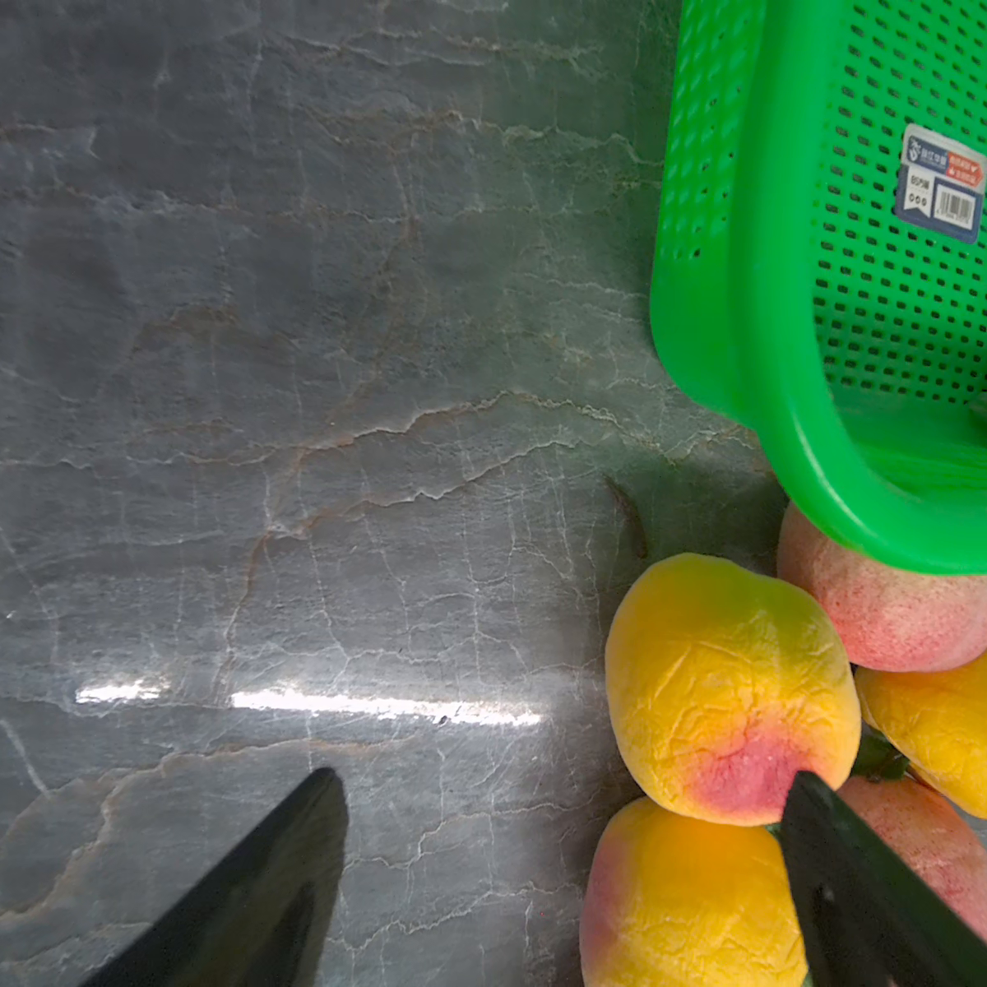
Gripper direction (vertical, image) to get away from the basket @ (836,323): down.
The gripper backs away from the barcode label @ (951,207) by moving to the left.
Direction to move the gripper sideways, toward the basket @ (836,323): right.
